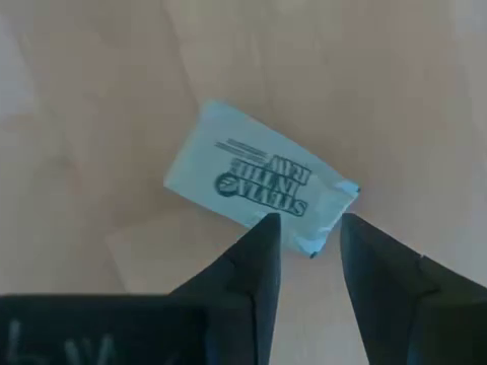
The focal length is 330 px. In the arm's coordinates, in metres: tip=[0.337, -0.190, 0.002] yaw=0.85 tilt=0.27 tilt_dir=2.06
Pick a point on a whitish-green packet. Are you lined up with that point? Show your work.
Whitish-green packet: at (258, 191)
Where the gripper would land: (302, 230)
Gap right in the image ~ -0.016 m
Gap up in the image ~ 0.014 m
Image right, in the arm's axes = (cos(yaw), sin(yaw)) = (cos(0.85), sin(0.85)) = (0.660, 0.751)
Image up, in the arm's axes = (-sin(yaw), cos(yaw)) = (-0.751, 0.660)
Move = gap right * image right + gap up * image up = -0.016 * (0.660, 0.751) + 0.014 * (-0.751, 0.660) = (-0.021, -0.003) m
New position = tip + move = (0.337, -0.190) + (-0.021, -0.003) = (0.316, -0.193) m
Distance to move = sqrt((-0.021)**2 + (-0.003)**2) = 0.021 m
Lined up (within 0.02 m)? 0.021 >= 0.02, so no
